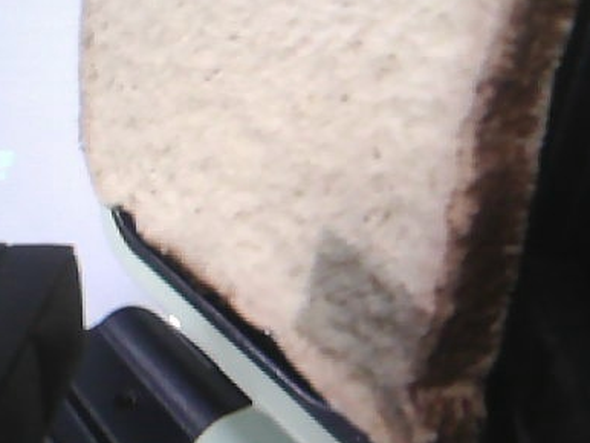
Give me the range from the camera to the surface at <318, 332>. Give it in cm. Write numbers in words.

Fourteen centimetres

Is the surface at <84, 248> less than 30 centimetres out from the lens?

No

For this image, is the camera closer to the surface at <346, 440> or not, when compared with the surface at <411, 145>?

No

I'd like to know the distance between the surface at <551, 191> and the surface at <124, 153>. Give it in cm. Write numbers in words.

Eleven centimetres

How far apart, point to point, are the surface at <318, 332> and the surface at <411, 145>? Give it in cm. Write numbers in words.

Four centimetres

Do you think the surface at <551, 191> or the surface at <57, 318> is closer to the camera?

The surface at <57, 318>

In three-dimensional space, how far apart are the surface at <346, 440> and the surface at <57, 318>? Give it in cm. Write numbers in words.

Eight centimetres

